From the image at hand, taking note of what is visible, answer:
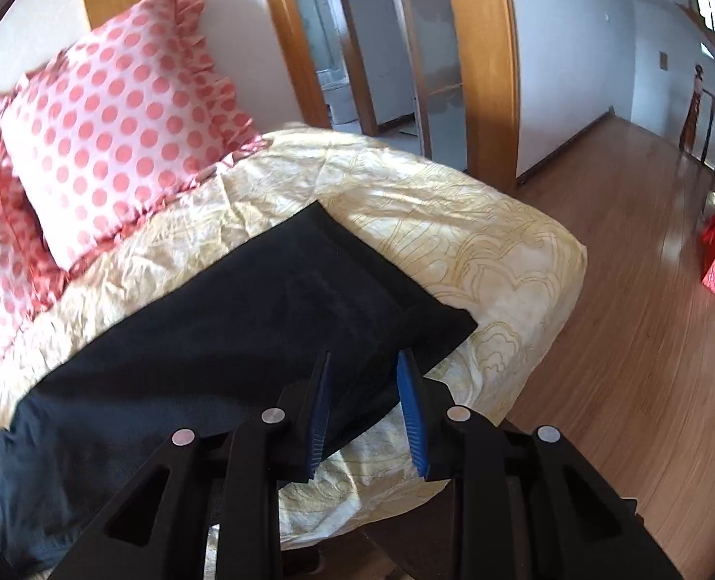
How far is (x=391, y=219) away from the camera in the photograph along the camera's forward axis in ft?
0.737

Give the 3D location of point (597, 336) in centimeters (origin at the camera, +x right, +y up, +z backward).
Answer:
(86.2, -17.5, -82.2)

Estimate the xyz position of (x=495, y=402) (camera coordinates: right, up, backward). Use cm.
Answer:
(8.3, -6.9, -16.0)

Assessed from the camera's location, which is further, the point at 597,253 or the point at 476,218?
the point at 597,253

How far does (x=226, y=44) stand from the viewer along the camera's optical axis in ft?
1.310

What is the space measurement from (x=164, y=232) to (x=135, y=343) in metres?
0.184

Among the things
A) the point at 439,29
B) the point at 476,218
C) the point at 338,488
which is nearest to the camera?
the point at 338,488

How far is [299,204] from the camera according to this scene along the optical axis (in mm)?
270

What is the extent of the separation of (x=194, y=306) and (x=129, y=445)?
0.370 feet

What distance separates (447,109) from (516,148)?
388 mm

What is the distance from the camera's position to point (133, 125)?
0.963 ft

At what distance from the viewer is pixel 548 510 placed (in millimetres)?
41

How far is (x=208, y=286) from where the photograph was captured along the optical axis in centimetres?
20.5

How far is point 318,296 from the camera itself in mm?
187

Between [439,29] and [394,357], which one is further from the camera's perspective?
[439,29]

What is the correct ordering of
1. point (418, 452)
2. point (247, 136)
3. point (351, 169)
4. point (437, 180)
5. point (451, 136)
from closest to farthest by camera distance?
point (418, 452) → point (437, 180) → point (351, 169) → point (247, 136) → point (451, 136)

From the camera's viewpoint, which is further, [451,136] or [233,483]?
[451,136]

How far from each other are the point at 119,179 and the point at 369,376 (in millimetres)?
440

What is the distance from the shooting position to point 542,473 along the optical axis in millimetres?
51

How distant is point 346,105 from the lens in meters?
2.441

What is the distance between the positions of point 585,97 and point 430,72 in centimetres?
167.7

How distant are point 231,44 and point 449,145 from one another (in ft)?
4.079

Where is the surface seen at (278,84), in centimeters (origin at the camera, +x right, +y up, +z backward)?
(-17.5, 44.5, -52.6)
